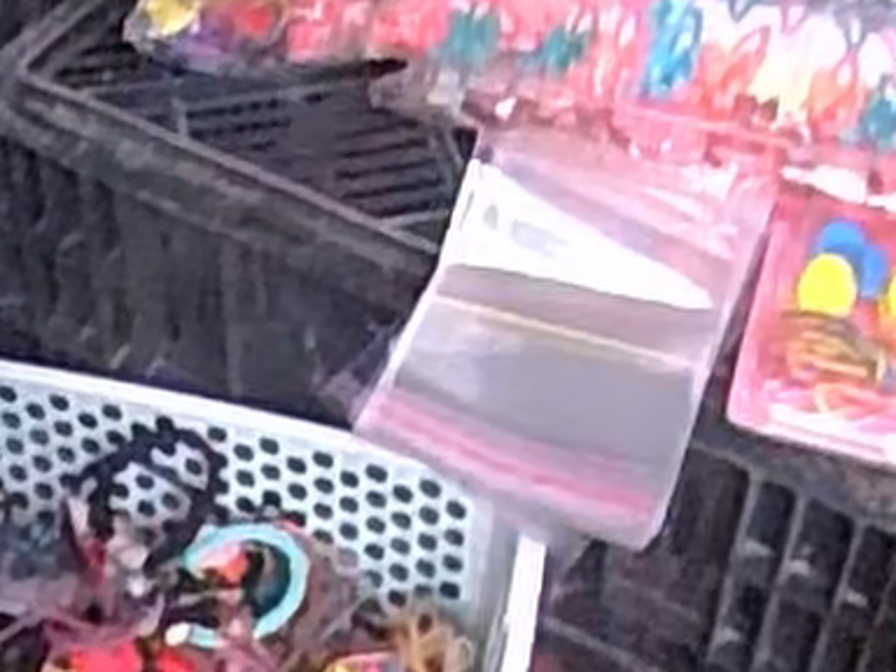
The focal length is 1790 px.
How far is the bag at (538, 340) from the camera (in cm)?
56.1
